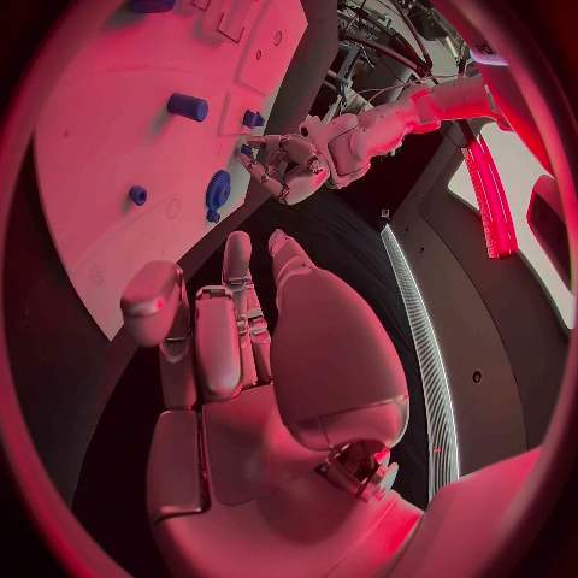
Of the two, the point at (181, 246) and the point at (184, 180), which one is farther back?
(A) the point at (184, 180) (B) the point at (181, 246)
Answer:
B
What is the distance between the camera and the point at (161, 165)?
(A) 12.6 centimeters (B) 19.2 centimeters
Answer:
A
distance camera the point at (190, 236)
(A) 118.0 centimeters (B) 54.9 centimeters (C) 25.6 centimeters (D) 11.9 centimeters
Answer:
C
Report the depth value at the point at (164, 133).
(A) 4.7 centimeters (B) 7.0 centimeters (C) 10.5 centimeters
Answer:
C
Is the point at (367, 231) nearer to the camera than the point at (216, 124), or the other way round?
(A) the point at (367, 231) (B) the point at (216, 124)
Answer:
B
